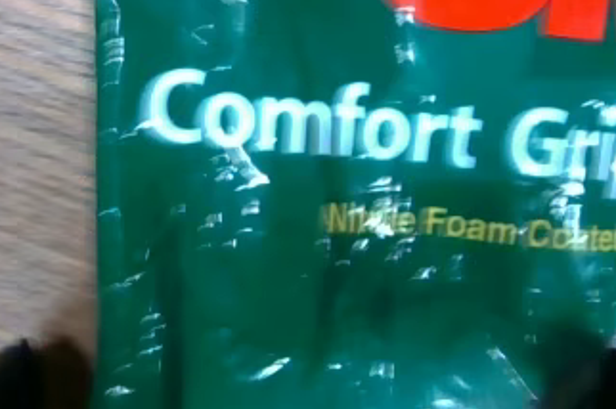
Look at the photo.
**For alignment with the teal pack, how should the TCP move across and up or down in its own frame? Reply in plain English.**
3.0 centimetres to the right and 4.7 centimetres up in the tool frame.

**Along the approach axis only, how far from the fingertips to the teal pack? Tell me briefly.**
The teal pack: 1.8 centimetres.

